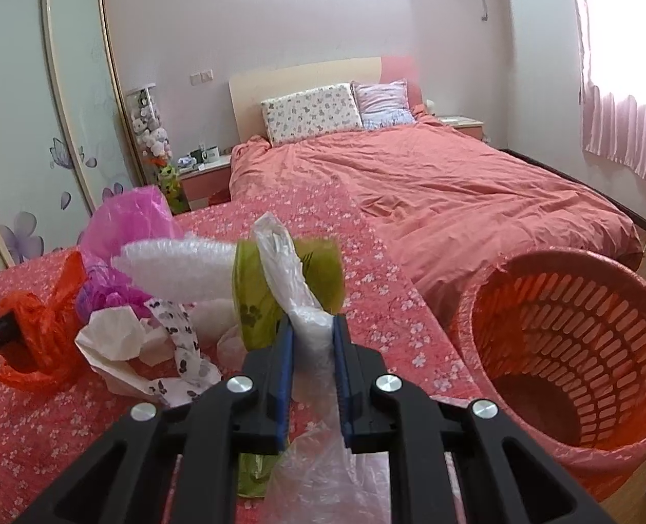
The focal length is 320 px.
Pick the nearer of the green wrapper seen at (x=259, y=292) and the bed seen at (x=444, y=189).
the green wrapper
Guess how far the red slotted basket seen at (x=572, y=349) is from the lens.
336 mm
From the spot at pixel (x=107, y=351), how far is the red slotted basket seen at (x=572, y=349)?
543 mm
What is the true 3D distance from the green wrapper seen at (x=259, y=292) to the pink plastic bag seen at (x=135, y=220)?
206 mm
What's the length of the vector from the spot at pixel (x=200, y=495) to the bed seen at (x=444, y=189)?
1216 mm
The pink plastic bag seen at (x=135, y=220) or the spot at pixel (x=107, y=351), farther from camera?
the pink plastic bag seen at (x=135, y=220)
